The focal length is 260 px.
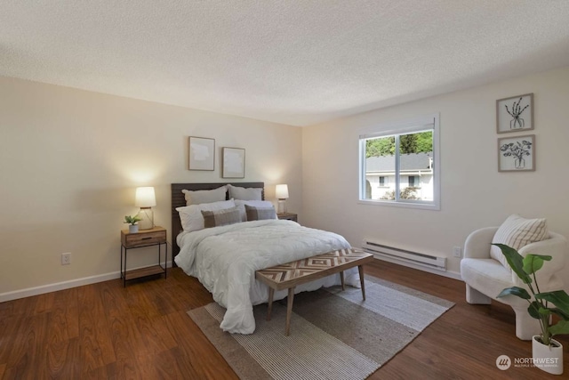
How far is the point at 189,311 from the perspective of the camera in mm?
2521

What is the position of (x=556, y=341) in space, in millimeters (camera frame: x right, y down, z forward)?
(1941, 1077, 1854)

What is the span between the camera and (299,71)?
2.66m

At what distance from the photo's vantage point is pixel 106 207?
3299 millimetres

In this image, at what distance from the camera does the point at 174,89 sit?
10.3 feet

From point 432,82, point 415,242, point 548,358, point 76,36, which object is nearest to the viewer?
point 548,358

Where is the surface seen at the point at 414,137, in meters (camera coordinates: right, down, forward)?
(1.90, -0.77, 3.81)

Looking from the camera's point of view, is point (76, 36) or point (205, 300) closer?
point (76, 36)

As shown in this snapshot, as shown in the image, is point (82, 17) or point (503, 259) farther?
point (503, 259)

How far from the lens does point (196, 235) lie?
121 inches

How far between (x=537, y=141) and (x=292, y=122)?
135 inches

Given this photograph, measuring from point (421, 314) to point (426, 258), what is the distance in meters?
1.29

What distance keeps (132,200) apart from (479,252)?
13.5ft

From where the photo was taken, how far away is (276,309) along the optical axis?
2535mm

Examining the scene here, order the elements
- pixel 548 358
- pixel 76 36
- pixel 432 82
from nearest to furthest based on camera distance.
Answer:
pixel 548 358 < pixel 76 36 < pixel 432 82

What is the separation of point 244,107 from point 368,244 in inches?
114

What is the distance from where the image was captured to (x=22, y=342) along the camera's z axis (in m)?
2.04

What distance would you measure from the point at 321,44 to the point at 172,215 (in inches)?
116

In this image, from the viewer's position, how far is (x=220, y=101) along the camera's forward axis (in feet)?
11.9

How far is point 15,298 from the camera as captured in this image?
2.79m

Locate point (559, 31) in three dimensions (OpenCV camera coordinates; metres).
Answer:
(2.07, -1.19, 1.96)

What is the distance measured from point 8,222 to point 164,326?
2.12m

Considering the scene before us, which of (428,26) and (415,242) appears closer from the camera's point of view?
(428,26)
